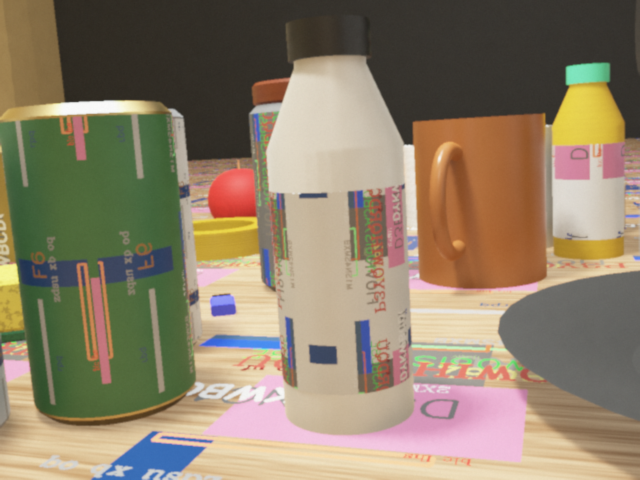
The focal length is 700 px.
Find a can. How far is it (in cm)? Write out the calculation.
Pixel: (99, 258)
Opposite edges: (83, 103), (113, 423)
Apparent size = sqrt((113 - 83)^2 + (423 - 103)^2) = 321 px
Actual size: about 12.0 cm
Distance from the camera = focal length * actual size / apparent size = 700 * 12.0 / 321 = 26.2 cm
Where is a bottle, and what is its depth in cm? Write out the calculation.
Pixel: (588, 168)
Opposite edges: (588, 64), (588, 259)
Apparent size = 259 - 64 = 195 px
Actual size: about 14.3 cm
Distance from the camera = focal length * actual size / apparent size = 700 * 14.3 / 195 = 51.3 cm
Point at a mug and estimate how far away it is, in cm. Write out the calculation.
Pixel: (481, 201)
Opposite edges: (478, 118), (485, 288)
Apparent size = sqrt((485 - 478)^2 + (288 - 118)^2) = 170 px
Actual size: about 10.8 cm
Distance from the camera = focal length * actual size / apparent size = 700 * 10.8 / 170 = 44.5 cm
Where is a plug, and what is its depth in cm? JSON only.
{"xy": [222, 305], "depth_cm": 42.2}
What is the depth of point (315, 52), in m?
0.238
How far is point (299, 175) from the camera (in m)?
0.237
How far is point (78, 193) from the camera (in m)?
0.252
